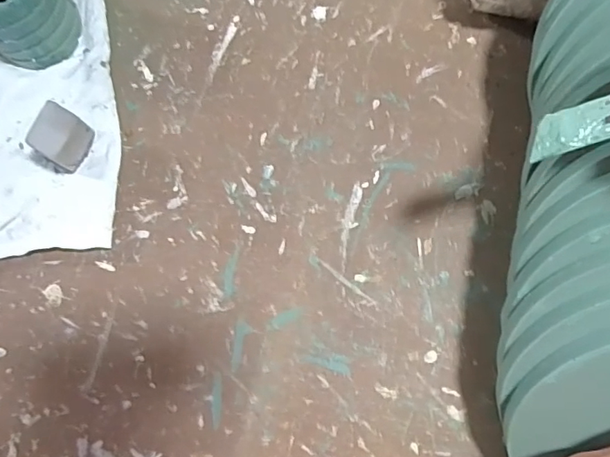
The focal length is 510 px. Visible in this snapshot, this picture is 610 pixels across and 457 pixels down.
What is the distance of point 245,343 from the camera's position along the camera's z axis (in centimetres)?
34.0

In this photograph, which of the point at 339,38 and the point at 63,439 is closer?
the point at 63,439

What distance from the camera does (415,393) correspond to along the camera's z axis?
331mm

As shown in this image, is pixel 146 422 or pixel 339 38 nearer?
pixel 146 422

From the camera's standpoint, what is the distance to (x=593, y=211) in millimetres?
263

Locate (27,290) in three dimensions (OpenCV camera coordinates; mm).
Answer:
(-187, 42, 349)

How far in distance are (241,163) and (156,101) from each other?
79 millimetres

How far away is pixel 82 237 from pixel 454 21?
309mm

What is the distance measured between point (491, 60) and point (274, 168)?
178mm

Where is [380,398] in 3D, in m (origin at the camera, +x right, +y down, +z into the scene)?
(0.050, 0.112, 0.331)

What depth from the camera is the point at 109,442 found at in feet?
1.085

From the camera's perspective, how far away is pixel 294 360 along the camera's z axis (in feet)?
1.103

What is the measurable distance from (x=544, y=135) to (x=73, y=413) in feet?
1.056

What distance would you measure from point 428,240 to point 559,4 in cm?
15.9

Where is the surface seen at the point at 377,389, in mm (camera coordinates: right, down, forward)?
(48, 107, 332)

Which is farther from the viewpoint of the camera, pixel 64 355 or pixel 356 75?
pixel 356 75

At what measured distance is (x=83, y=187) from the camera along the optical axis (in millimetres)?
359

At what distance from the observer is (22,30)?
1.119 feet

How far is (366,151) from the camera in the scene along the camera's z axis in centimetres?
36.8

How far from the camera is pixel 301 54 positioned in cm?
38.4

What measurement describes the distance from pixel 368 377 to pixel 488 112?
0.207 metres
